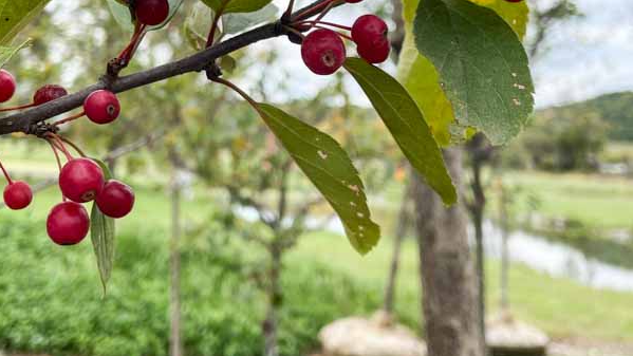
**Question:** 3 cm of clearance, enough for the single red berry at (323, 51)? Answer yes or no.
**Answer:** Yes.

